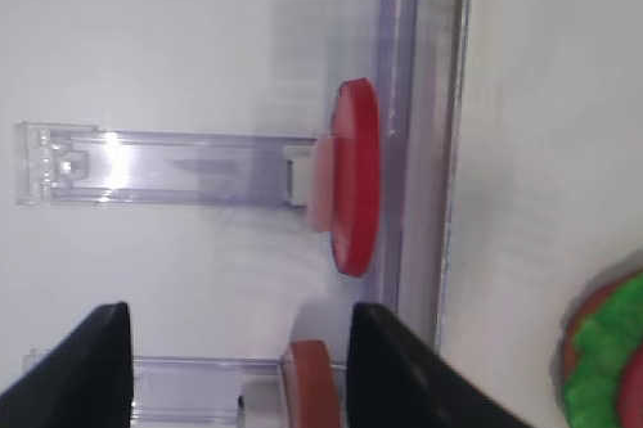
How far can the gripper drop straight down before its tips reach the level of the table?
The tips are 7.3 in up.
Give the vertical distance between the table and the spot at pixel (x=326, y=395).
Its height is 3.0 in.
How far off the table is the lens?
It's 11.8 in up.
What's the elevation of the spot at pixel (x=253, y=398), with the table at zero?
It's 1.1 in up.
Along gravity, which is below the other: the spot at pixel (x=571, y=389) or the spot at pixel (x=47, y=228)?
It's the spot at pixel (x=47, y=228).
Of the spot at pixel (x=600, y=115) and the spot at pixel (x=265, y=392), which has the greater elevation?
The spot at pixel (x=265, y=392) is higher.
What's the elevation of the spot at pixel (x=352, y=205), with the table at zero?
It's 3.1 in up.
